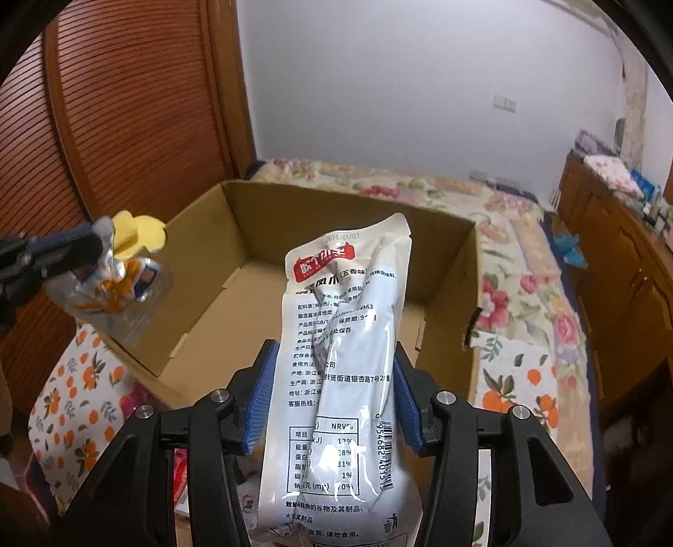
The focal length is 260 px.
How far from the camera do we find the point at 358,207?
264mm

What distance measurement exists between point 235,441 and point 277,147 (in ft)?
7.68

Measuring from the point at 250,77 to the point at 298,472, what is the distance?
2.37 m

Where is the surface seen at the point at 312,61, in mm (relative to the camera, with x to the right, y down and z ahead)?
(-160, -1531, 1441)

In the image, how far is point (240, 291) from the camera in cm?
33.6

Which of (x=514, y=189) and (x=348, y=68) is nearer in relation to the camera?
(x=348, y=68)

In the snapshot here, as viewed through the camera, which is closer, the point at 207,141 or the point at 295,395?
the point at 295,395

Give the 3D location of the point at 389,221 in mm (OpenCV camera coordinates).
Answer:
(31, -31, 153)

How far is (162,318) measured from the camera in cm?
24.9

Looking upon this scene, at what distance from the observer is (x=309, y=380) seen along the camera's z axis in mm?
107

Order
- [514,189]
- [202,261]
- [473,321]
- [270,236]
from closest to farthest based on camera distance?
[473,321] → [202,261] → [270,236] → [514,189]

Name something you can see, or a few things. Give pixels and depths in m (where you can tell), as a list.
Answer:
- white snack bag (343,336): 0.100 m
- clear snack pouch (116,289)
- cardboard box (236,234): 0.345 m

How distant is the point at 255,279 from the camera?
34.8 cm

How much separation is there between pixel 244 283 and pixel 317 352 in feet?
0.86

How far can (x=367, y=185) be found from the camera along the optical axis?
1.13m

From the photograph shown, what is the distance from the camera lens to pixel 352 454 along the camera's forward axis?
0.07m

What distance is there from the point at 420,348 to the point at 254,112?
90.01 inches

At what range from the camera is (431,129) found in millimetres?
1577
